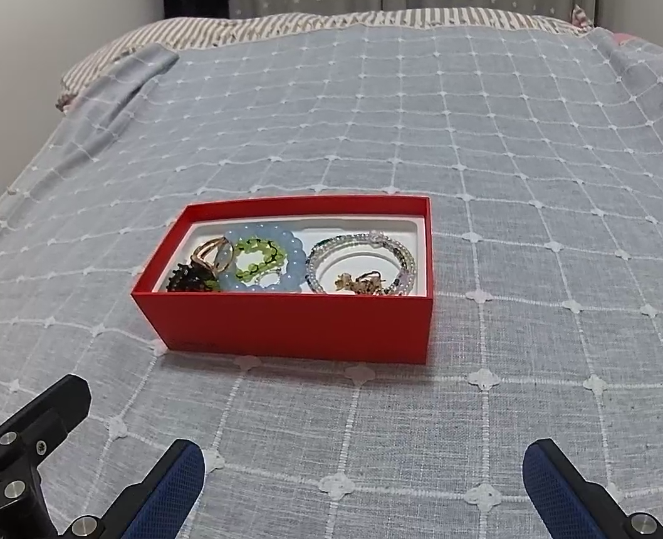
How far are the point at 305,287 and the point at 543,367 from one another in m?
0.151

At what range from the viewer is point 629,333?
21.0 centimetres

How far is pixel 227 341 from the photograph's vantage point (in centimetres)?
23.2

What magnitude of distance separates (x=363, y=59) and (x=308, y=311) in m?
0.683

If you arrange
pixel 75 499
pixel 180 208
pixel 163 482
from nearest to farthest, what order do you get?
1. pixel 163 482
2. pixel 75 499
3. pixel 180 208

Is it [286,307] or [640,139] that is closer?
[286,307]

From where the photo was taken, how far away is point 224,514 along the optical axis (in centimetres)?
15.8

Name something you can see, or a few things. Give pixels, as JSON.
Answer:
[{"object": "pale beaded bracelet", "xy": [363, 261]}, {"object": "green bead bracelet", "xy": [259, 257]}]

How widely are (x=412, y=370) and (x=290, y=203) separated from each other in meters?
0.139

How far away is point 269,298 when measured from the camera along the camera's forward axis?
0.647 ft

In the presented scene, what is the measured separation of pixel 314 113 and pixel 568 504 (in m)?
0.631

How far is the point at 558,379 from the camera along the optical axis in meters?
0.192

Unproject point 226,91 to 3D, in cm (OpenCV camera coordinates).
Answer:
(-22.9, -39.2, 75.4)

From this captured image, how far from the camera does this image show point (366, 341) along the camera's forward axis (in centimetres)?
21.0

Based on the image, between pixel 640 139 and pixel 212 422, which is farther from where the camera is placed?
pixel 640 139

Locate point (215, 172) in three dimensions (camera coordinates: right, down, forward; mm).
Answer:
(-144, -123, 457)

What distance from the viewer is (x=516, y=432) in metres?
0.172

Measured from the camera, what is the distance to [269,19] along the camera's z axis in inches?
33.49
